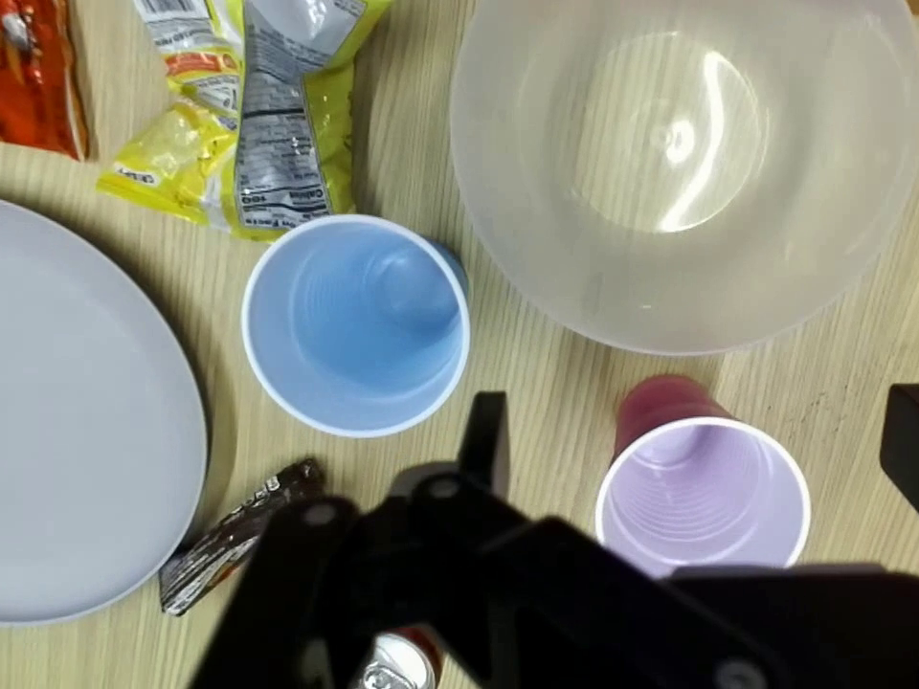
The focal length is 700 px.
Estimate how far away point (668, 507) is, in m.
0.399
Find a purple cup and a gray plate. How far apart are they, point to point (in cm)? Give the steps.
Purple cup: pixel (706, 496), depth ≈ 39.3 cm
Gray plate: pixel (76, 419), depth ≈ 41.8 cm
Offset in the image plane ≈ 37.2 cm
Depth offset = 41.8 - 39.3 = 2.5 cm
Total distance = √(offset in the image plane² + depth offset²) = √(37.2² + 2.5²) = 37.3 cm
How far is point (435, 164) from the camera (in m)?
0.388
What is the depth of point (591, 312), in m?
0.337
